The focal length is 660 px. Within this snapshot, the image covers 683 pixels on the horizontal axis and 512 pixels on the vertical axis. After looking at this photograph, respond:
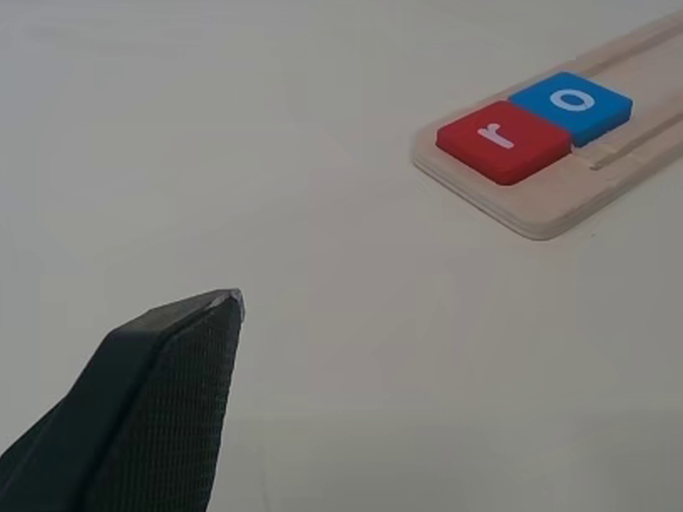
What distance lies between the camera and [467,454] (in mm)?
129

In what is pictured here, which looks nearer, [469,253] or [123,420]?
[123,420]

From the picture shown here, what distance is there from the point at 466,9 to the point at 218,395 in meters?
0.254

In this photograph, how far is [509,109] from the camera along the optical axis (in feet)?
0.690

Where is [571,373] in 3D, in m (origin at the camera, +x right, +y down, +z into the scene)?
(0.050, 0.026, 0.140)

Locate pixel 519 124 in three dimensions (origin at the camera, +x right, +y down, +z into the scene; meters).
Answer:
(0.056, -0.041, 0.202)

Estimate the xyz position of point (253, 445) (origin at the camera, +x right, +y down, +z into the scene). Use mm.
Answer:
(-17, 37, 132)

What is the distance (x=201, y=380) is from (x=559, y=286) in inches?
4.13

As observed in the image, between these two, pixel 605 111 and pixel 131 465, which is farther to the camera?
pixel 605 111

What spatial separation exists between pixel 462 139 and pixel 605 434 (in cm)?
10.3

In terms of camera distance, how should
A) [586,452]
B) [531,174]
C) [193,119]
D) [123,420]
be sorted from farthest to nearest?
[193,119], [531,174], [586,452], [123,420]

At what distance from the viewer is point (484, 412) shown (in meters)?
0.135

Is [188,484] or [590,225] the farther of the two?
[590,225]

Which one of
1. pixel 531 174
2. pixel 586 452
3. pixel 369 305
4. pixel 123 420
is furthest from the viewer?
pixel 531 174

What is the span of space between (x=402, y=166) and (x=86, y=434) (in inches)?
6.17

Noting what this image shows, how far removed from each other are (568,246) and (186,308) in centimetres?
11.6

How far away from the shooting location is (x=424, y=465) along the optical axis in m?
0.128

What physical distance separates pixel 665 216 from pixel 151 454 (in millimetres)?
158

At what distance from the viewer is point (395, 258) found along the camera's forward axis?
0.177 metres

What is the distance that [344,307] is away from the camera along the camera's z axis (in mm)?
165

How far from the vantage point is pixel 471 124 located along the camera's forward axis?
0.674 feet

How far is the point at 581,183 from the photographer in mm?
185

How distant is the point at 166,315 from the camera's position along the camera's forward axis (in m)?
0.087
